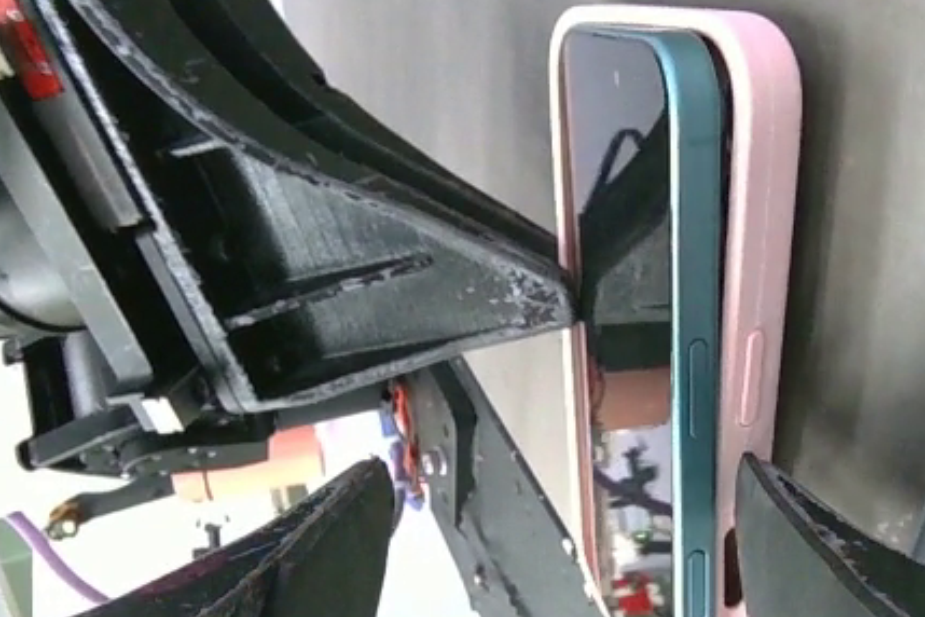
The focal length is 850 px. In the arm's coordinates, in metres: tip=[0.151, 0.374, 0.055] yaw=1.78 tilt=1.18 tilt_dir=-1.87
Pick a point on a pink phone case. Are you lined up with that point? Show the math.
Pink phone case: at (753, 48)
Spot straight below the gripper: (661, 454)
Error right in the image ≈ 0.009 m
Error up in the image ≈ 0.072 m
Image right, in the arm's axes = (cos(yaw), sin(yaw)) = (cos(1.78), sin(1.78)) = (-0.208, 0.978)
Image up, in the arm's axes = (-sin(yaw), cos(yaw)) = (-0.978, -0.208)
Move = error right * image right + error up * image up = 0.009 * (-0.208, 0.978) + 0.072 * (-0.978, -0.208) = (-0.072, -0.006) m
New position = tip + move = (0.151, 0.374) + (-0.072, -0.006) = (0.079, 0.368) m
Length of the move = sqrt((-0.072)^2 + (-0.006)^2) = 0.072 m
Lined up (within 0.02 m)? 0.072 >= 0.02, so no
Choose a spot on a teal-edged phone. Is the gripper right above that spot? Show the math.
Teal-edged phone: at (639, 87)
Spot straight below the gripper: (661, 454)
Error right in the image ≈ -0.008 m
Error up in the image ≈ 0.065 m
Image right, in the arm's axes = (cos(yaw), sin(yaw)) = (cos(1.78), sin(1.78)) = (-0.208, 0.978)
Image up, in the arm's axes = (-sin(yaw), cos(yaw)) = (-0.978, -0.208)
Move = error right * image right + error up * image up = -0.008 * (-0.208, 0.978) + 0.065 * (-0.978, -0.208) = (-0.062, -0.021) m
New position = tip + move = (0.151, 0.374) + (-0.062, -0.021) = (0.089, 0.353) m
Length of the move = sqrt((-0.062)^2 + (-0.021)^2) = 0.065 m
Lined up (within 0.02 m)? 0.065 >= 0.02, so no
